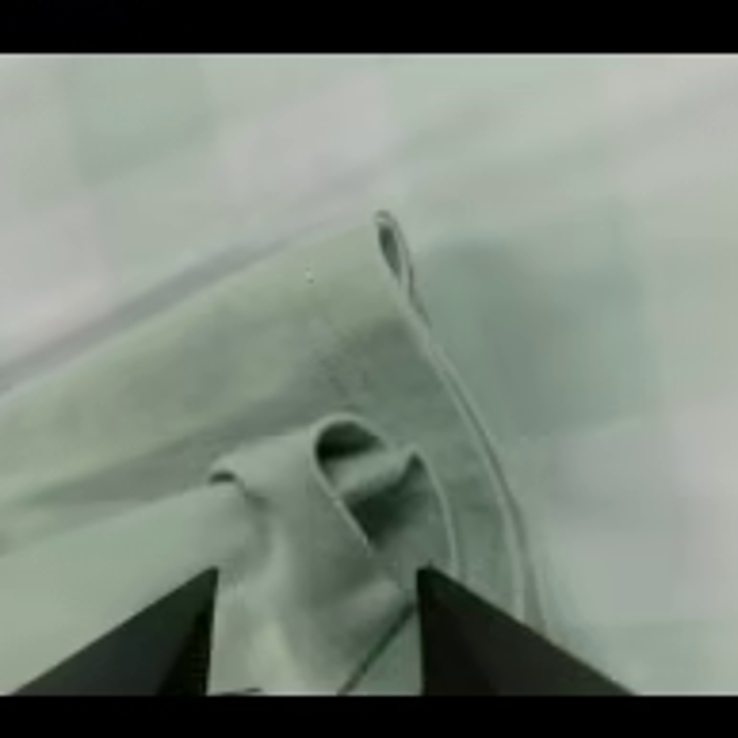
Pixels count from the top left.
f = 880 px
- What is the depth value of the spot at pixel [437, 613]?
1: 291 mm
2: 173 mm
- 2
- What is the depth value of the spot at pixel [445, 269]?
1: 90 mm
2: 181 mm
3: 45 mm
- 2
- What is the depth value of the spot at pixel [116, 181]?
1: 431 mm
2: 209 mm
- 2
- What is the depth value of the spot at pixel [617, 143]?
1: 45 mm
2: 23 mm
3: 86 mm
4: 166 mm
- 4
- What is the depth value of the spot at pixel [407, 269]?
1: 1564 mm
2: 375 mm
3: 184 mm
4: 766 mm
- 3
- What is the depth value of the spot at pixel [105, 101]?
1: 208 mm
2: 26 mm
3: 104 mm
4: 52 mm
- 1
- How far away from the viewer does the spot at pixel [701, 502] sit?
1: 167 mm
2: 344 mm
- 1
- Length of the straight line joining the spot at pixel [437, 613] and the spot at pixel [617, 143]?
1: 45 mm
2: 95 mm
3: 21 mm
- 2
